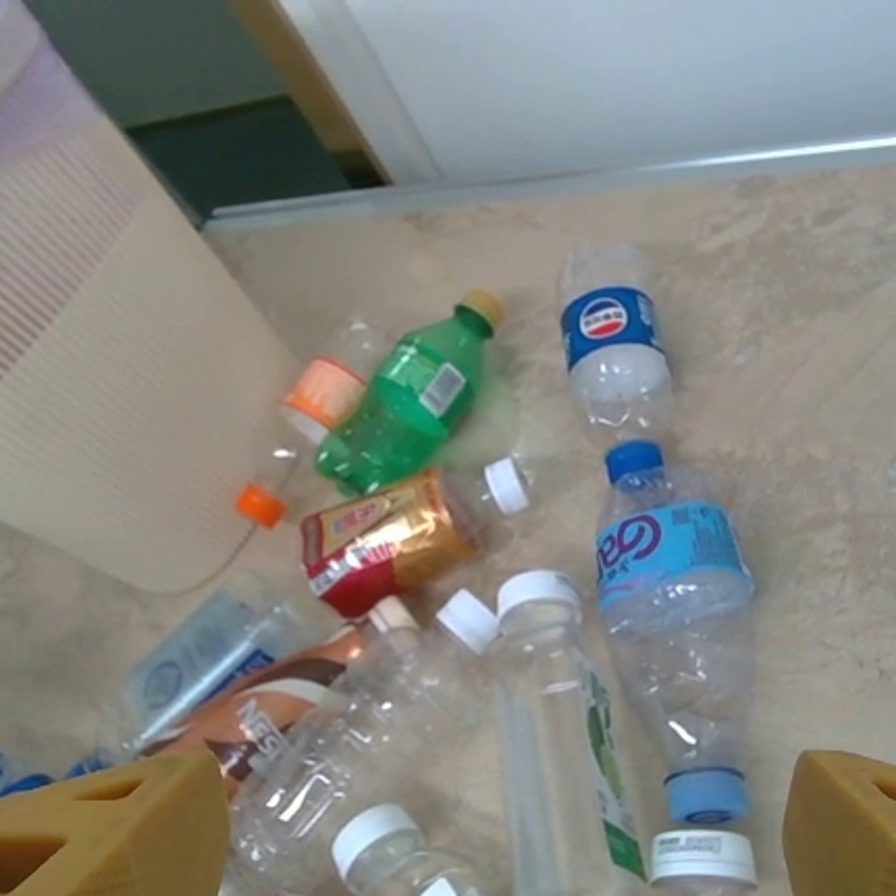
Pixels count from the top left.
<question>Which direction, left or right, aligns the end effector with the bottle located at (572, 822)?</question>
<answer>Hmm, right.</answer>
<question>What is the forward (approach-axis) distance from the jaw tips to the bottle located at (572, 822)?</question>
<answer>162 millimeters forward.</answer>
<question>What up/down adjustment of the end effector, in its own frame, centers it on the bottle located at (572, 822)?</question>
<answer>It's 189 millimeters down.</answer>
